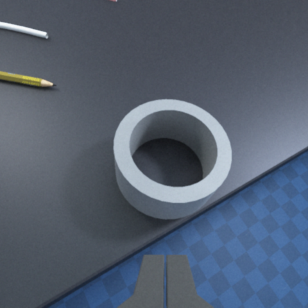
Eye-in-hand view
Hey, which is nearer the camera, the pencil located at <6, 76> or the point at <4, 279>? It looks like the point at <4, 279> is nearer.
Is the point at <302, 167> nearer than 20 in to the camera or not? No.
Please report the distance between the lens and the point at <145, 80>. It's about 312 mm away.
